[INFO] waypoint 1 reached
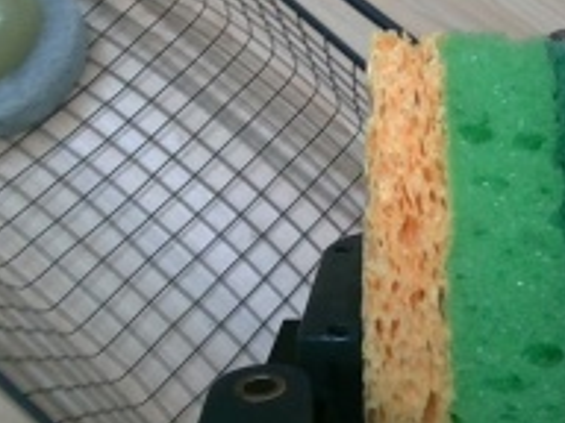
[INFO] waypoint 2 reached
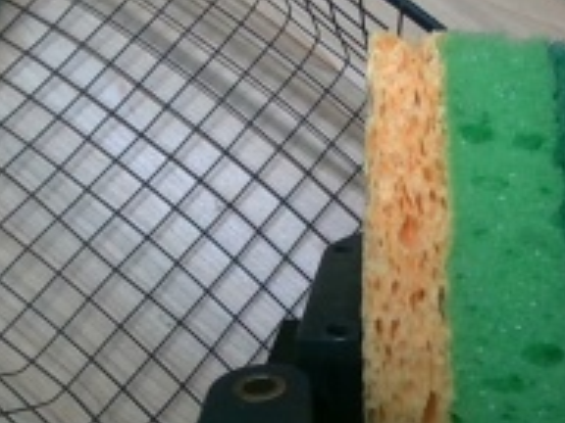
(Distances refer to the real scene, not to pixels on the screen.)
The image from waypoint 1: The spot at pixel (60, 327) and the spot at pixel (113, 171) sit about 0.07 m from each other.
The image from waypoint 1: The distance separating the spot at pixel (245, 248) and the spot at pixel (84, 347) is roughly 0.07 m.
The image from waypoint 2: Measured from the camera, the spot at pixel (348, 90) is 0.23 m away.
